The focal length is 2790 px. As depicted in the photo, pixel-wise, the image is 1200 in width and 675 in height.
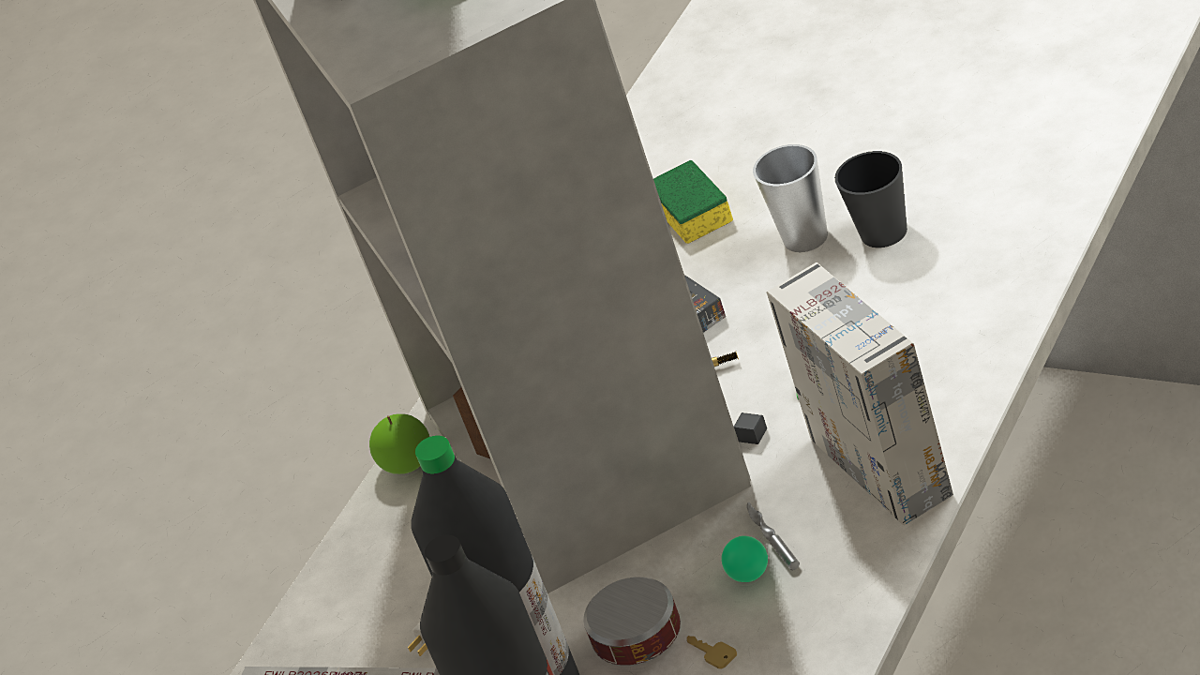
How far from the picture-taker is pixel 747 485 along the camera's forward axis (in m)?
2.673

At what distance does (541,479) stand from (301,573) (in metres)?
0.324

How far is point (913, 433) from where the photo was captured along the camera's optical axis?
252.8 cm

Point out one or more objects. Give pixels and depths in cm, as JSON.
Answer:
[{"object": "block", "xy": [750, 427], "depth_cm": 270.7}, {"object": "box", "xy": [861, 392], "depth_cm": 248.7}]

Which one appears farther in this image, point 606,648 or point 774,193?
point 774,193

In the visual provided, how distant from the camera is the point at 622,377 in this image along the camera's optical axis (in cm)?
254.0

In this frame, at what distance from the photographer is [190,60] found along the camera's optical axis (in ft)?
17.689

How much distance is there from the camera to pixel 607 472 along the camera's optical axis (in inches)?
102.05

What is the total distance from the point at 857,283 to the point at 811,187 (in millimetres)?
109

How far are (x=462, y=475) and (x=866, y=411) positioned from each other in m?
0.383

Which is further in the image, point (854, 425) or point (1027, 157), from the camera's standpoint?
point (1027, 157)

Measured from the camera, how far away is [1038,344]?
2.718 meters

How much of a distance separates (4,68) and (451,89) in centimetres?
343.8

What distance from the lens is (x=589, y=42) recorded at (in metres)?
2.338

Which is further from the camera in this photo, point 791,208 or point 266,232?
point 266,232

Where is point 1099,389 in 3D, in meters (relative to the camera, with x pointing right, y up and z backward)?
(0.722, -0.075, -4.032)

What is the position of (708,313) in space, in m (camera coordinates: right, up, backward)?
(0.111, 0.024, -2.858)

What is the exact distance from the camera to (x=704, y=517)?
8.727 ft
